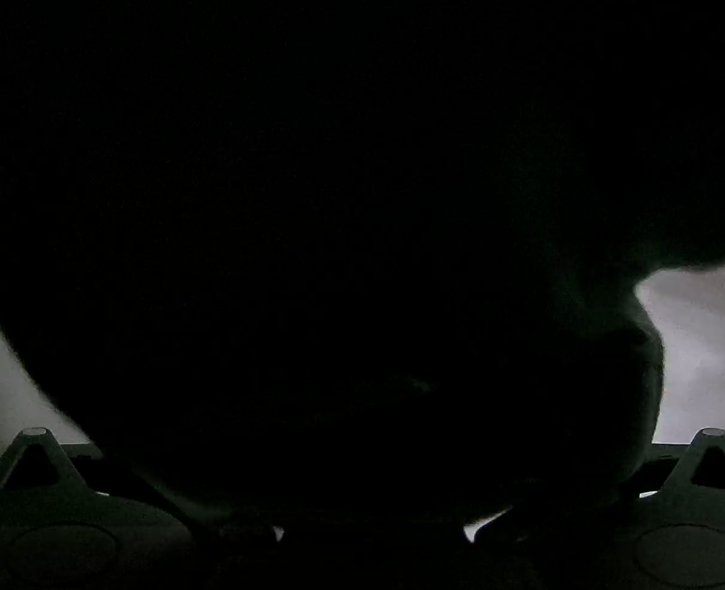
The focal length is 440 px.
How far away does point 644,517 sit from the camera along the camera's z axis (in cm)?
5.2

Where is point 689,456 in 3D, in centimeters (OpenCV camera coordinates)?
(6.2, 3.1, 6.5)

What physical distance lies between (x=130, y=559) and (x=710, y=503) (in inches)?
3.45

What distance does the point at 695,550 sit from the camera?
0.043 metres

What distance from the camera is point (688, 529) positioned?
47 mm

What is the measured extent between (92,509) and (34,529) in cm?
1.1

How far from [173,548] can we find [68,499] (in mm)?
22

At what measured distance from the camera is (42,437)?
0.070m

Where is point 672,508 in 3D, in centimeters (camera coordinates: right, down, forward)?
(4.9, 3.4, 5.2)

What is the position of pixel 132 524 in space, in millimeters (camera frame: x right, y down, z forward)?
(-33, 33, 53)

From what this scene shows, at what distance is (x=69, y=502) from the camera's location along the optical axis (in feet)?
0.177

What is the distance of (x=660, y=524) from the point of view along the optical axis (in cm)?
5.0

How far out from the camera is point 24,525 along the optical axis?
0.149 feet

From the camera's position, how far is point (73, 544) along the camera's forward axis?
0.045 metres

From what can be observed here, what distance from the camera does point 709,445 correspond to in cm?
6.5

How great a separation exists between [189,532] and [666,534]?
0.069 meters
